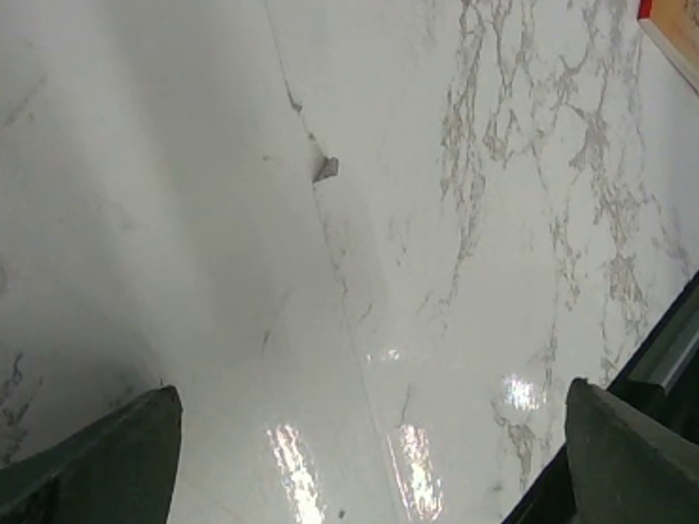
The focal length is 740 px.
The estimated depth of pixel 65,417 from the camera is 137 millimetres.
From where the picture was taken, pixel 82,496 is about 100 millimetres away.
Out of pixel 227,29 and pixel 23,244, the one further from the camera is pixel 227,29.
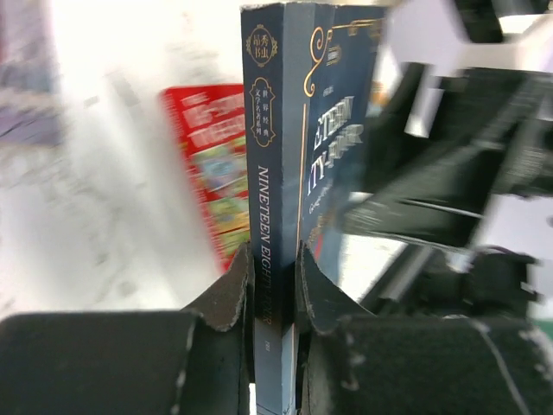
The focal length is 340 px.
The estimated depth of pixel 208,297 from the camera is 87 millimetres.
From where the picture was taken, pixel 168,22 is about 338 millimetres away.
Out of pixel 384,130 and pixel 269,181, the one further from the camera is pixel 384,130.
